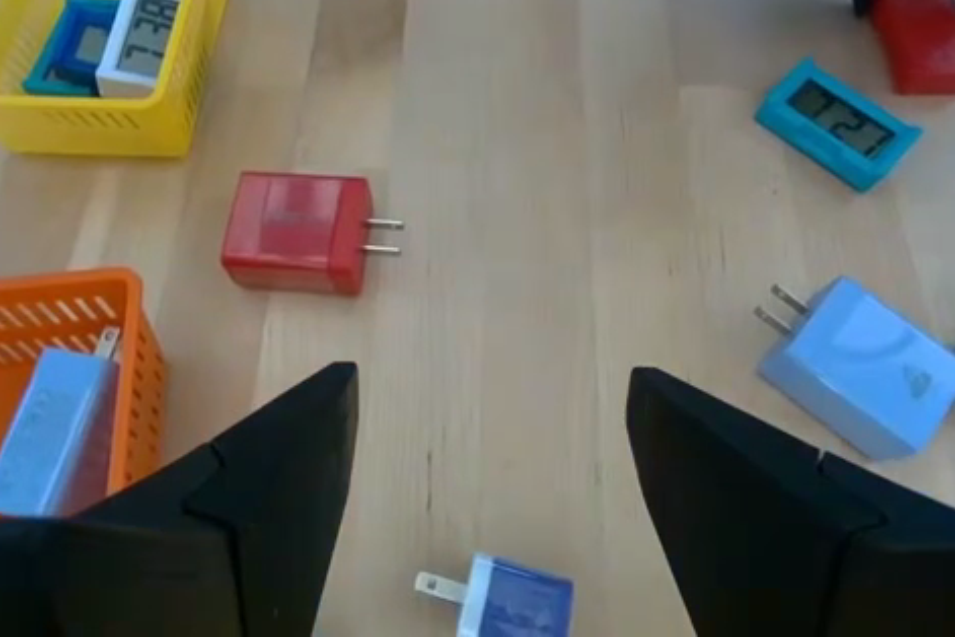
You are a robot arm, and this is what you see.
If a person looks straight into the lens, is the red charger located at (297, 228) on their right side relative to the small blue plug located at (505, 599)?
yes
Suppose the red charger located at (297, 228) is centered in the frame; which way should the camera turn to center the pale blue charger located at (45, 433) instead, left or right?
left
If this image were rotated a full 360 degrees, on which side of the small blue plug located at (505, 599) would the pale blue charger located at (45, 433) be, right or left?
left
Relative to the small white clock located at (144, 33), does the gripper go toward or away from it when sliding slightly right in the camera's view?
away from
